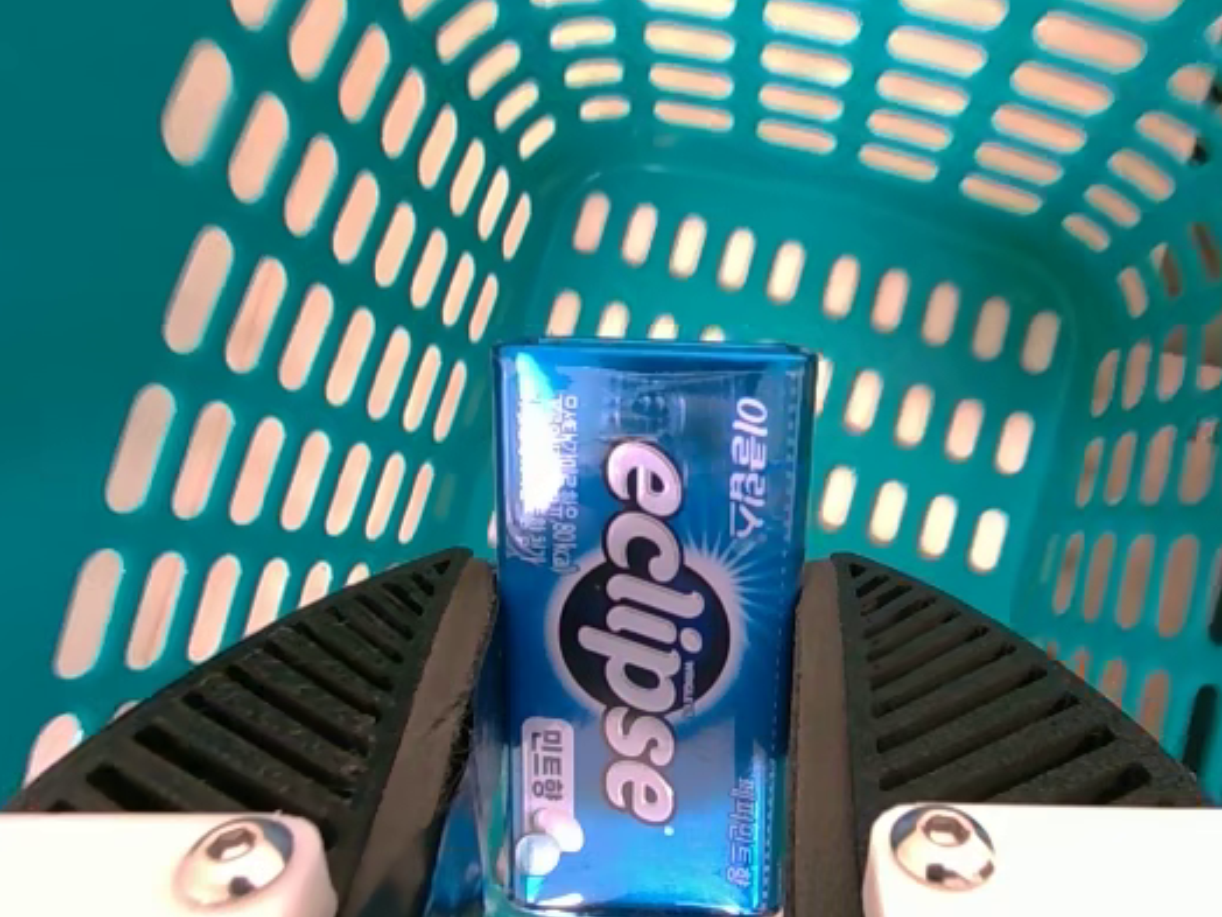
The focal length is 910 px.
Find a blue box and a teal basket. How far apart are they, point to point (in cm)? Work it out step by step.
Blue box: at (651, 458), depth ≈ 10.8 cm
Teal basket: at (1097, 220), depth ≈ 27.6 cm
Gap across the image ≈ 14.8 cm
Depth gap = 27.6 − 10.8 = 16.8 cm
Total distance = √(gap across the image² + depth gap²) = √(14.8² + 16.8²) = 22.4 cm
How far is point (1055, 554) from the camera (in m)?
0.29
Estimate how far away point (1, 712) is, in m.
0.17
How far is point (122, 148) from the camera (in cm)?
15.6
